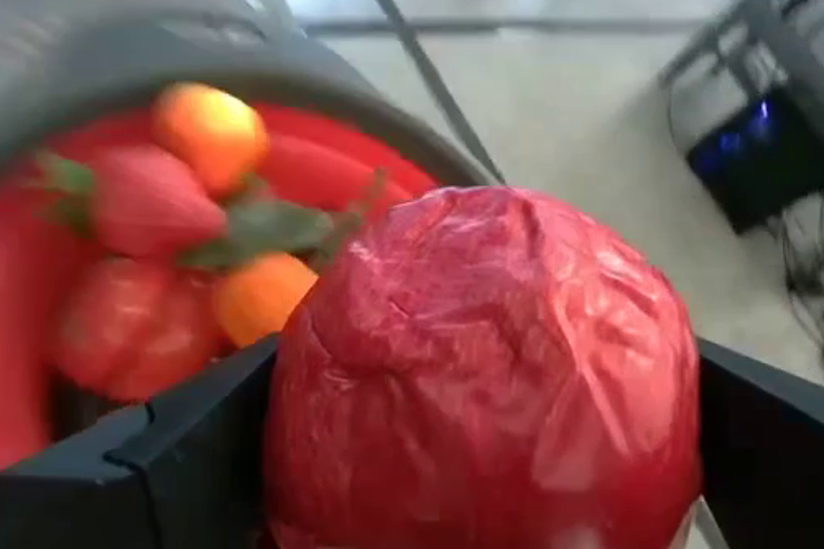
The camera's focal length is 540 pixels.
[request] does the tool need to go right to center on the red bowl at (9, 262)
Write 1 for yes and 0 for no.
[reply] 0
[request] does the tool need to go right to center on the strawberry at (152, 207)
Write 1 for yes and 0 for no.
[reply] 0
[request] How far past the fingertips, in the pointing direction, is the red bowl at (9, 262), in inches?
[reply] Around 1.8 inches
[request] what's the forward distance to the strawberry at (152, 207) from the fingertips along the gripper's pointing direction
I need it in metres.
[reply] Around 0.057 metres
